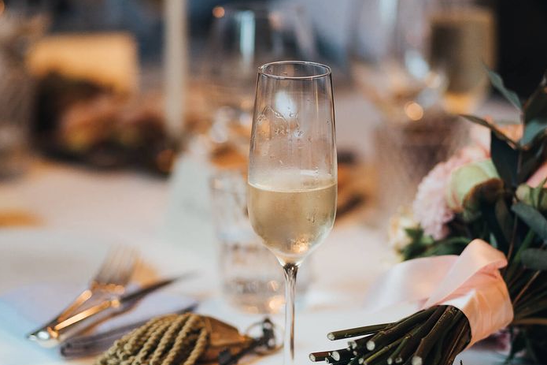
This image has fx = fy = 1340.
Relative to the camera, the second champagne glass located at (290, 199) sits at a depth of 32.3 inches.
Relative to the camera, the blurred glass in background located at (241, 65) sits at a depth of 46.9 inches.
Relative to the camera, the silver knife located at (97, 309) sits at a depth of 38.4 inches.
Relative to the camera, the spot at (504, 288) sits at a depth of 34.6 inches.
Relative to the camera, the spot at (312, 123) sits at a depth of 32.0 inches.
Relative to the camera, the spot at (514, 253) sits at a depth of 36.2 inches.
